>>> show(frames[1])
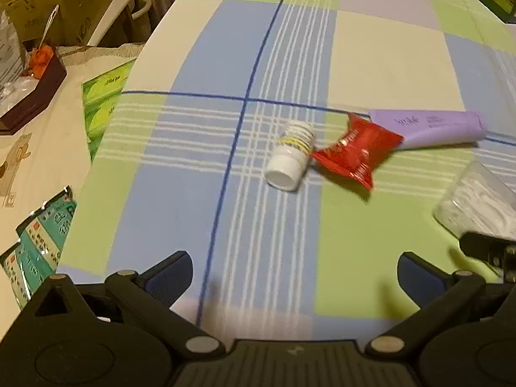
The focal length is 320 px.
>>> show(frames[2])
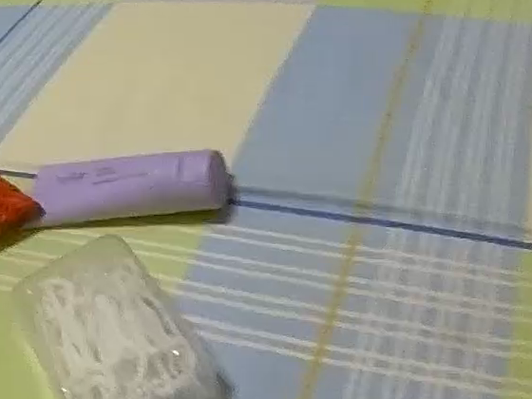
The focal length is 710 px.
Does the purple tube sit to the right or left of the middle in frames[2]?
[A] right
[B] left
[B] left
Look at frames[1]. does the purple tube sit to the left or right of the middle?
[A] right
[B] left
[A] right
